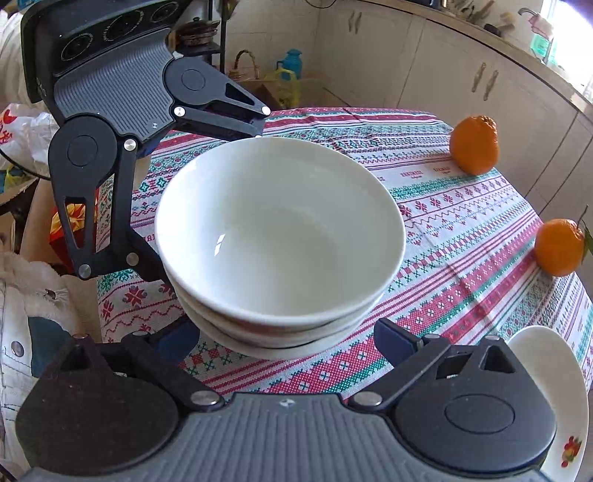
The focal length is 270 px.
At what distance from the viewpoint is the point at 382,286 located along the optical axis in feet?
0.309

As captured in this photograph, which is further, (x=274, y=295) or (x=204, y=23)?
(x=204, y=23)

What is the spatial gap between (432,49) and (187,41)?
1.168m

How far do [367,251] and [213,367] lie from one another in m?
0.112

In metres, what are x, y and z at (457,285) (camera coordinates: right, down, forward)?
(0.156, 0.028, 0.217)

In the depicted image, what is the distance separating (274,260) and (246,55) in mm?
1634

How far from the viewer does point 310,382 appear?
157mm

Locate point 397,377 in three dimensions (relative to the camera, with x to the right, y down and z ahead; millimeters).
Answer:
(30, 34, 66)

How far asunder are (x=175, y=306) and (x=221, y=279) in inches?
2.73

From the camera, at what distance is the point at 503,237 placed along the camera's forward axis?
0.266 metres

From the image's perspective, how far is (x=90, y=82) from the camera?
0.335 ft

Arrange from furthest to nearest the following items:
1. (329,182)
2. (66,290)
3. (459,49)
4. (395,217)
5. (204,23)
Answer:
(204,23), (459,49), (66,290), (329,182), (395,217)

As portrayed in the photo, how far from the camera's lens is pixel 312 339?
0.092 metres

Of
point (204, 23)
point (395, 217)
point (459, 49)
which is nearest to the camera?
point (395, 217)

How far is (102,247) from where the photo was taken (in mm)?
194

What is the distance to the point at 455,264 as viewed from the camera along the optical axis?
0.750 feet

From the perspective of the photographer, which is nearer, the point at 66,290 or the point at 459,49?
the point at 66,290

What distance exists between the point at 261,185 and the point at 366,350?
12.5 centimetres

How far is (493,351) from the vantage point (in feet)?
0.238

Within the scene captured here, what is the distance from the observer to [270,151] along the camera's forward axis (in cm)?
13.5

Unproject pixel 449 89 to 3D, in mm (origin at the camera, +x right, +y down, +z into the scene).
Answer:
(665, -680, 840)

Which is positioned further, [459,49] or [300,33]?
[300,33]

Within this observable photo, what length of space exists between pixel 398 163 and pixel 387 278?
0.893ft
